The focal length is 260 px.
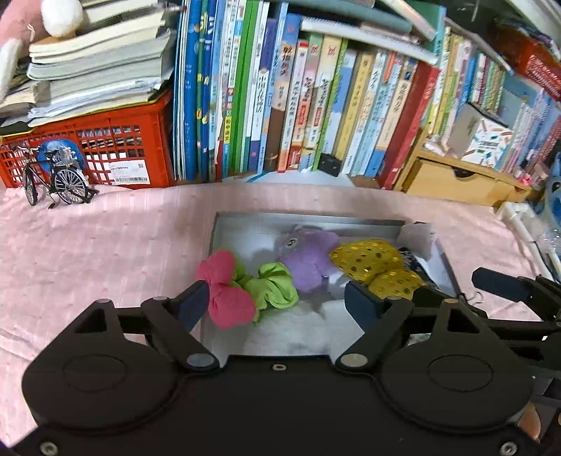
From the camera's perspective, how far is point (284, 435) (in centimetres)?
3.7

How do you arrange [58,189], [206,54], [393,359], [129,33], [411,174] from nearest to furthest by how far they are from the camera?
1. [393,359]
2. [129,33]
3. [206,54]
4. [58,189]
5. [411,174]

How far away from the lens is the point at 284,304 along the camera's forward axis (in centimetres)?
21.2

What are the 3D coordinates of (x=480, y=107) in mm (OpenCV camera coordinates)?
(377, -213, 346)

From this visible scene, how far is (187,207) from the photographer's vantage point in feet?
1.080

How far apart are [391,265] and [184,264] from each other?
21.7 centimetres

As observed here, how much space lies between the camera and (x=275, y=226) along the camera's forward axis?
0.313 meters

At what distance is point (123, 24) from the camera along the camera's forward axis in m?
0.175

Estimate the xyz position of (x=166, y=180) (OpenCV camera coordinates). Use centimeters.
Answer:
(-15.6, -5.6, 33.8)

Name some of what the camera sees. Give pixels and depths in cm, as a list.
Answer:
- pink bow [224,295]: 19.3 cm
- red plastic crate [115,154]: 29.9 cm
- small model bicycle [55,182]: 28.0 cm
- lime green scrunchie [276,288]: 22.0 cm
- purple plush toy [309,260]: 25.9 cm
- shallow metal tray [224,228]: 30.5 cm

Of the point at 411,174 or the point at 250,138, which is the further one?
the point at 411,174

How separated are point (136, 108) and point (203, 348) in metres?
0.278

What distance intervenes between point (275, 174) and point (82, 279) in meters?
0.320

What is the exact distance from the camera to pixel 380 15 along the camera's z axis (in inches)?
9.31

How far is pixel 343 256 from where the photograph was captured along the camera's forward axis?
0.809ft

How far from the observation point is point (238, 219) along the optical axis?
0.994ft

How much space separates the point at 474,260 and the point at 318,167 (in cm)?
31.5

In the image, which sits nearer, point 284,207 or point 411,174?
point 284,207
